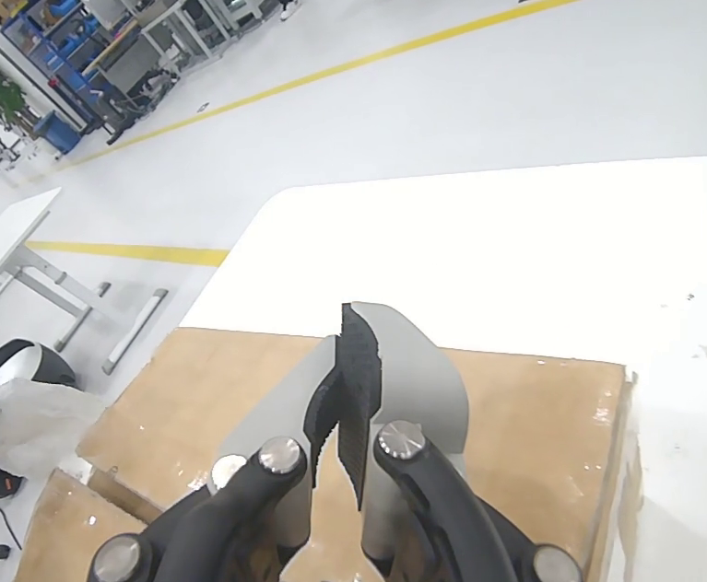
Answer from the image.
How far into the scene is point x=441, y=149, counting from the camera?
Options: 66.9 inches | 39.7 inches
66.9 inches
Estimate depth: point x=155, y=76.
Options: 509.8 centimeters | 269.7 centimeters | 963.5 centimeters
509.8 centimeters
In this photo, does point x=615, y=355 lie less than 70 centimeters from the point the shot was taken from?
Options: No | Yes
Yes
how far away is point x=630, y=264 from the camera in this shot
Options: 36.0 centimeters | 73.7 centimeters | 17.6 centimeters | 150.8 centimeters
36.0 centimeters
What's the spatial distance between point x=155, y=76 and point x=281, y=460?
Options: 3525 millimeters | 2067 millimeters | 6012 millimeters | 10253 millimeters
6012 millimeters
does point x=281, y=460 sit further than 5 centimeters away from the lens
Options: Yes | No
Yes
